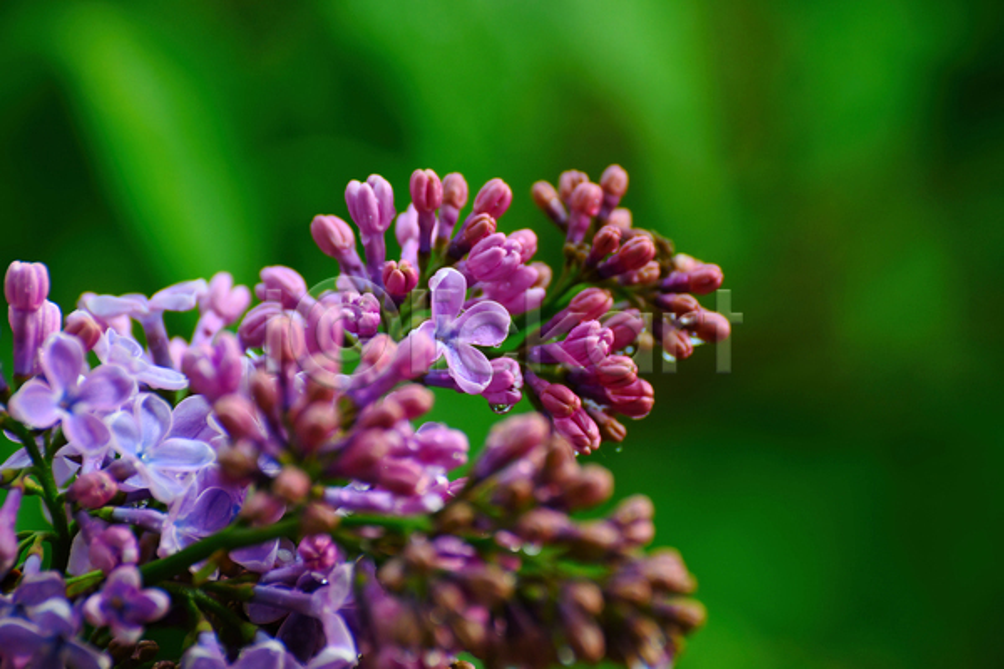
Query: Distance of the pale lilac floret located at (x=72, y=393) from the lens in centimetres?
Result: Around 13.2 cm.
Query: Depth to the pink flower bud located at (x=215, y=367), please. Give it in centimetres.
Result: Around 13.0 cm.
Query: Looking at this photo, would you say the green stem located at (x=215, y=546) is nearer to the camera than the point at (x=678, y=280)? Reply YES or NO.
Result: YES.
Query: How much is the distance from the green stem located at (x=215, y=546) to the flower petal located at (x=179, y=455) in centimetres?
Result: Around 1.8 cm.
